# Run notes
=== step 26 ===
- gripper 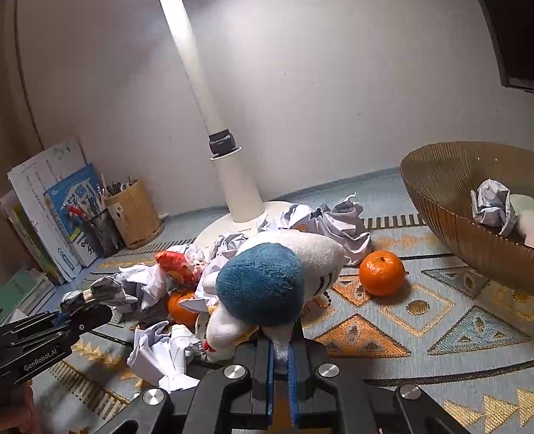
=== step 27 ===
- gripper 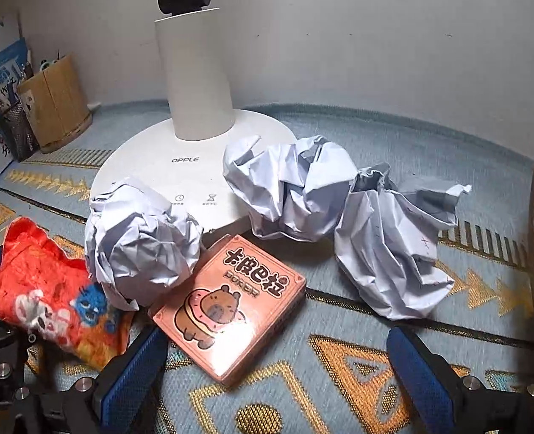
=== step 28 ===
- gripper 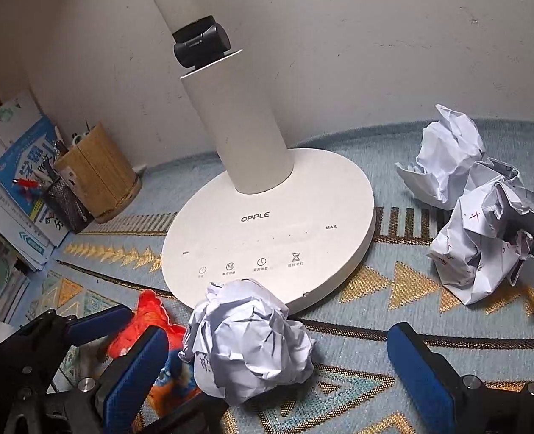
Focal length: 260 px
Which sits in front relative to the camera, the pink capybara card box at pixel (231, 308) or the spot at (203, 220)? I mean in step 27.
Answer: pink capybara card box at pixel (231, 308)
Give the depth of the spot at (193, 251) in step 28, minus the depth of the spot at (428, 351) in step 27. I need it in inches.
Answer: 3.9
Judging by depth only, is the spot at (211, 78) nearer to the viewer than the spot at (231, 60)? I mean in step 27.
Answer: yep
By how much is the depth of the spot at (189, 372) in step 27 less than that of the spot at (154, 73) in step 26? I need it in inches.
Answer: 13.3
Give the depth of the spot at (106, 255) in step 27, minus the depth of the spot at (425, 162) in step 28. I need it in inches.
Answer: -1.9
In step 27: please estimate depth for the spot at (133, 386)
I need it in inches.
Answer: 2.7
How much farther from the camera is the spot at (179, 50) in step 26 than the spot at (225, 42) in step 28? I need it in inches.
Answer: 6.4
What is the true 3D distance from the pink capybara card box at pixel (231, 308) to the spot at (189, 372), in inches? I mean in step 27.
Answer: 1.5
